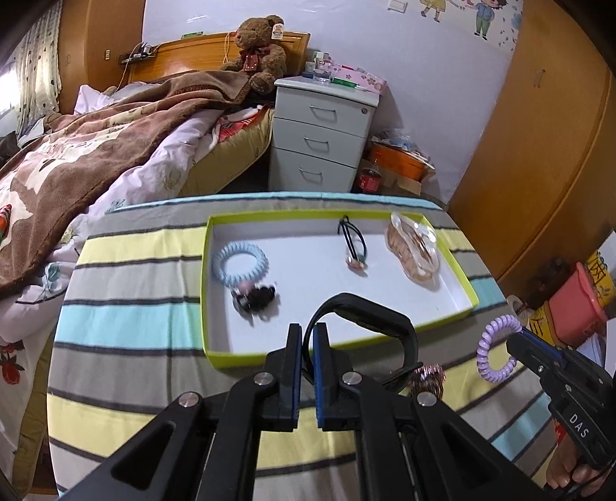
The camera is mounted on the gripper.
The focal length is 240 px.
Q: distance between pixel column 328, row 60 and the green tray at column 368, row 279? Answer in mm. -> Somewhere around 1260 millimeters.
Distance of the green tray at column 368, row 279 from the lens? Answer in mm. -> 254 millimeters or so.
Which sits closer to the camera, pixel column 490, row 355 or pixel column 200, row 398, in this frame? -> The closer one is pixel column 200, row 398.
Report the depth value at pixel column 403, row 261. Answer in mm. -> I'd estimate 273 millimeters.
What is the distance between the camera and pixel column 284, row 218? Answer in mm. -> Approximately 266 millimeters.
